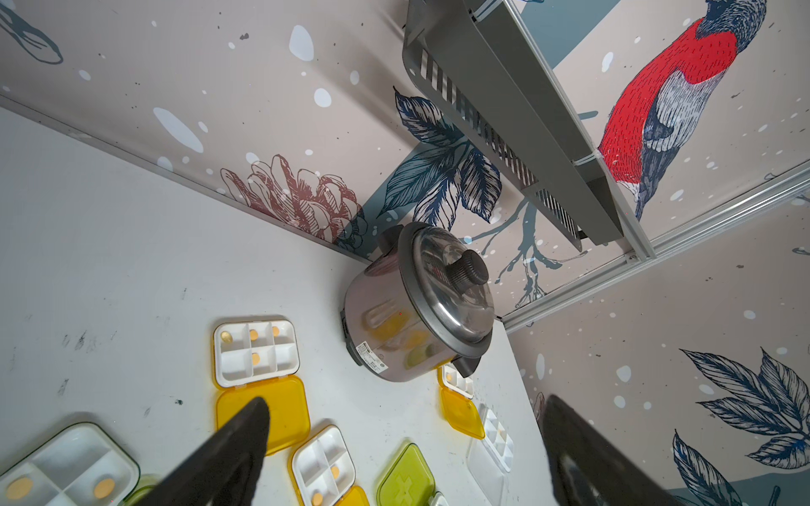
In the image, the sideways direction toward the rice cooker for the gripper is right.
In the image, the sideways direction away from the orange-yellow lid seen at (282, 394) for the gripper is right.
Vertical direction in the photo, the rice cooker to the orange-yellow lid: down.
